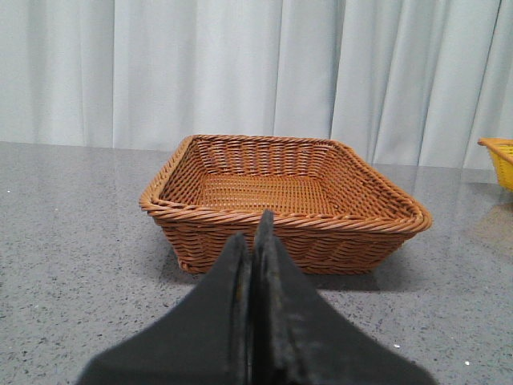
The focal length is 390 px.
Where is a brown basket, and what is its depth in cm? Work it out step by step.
Pixel: (342, 216)
Opposite edges: (139, 203), (421, 206)
Size in the image = √((421 − 139)² + (206 − 203)²) = 282 px
True size ≈ 24.0 cm
Distance from the camera = focal length × true size ÷ size in the image = 390 × 24.0 ÷ 282 = 33.2 cm
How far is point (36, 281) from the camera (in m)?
0.32
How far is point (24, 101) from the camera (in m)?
0.76
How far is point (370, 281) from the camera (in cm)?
34.9
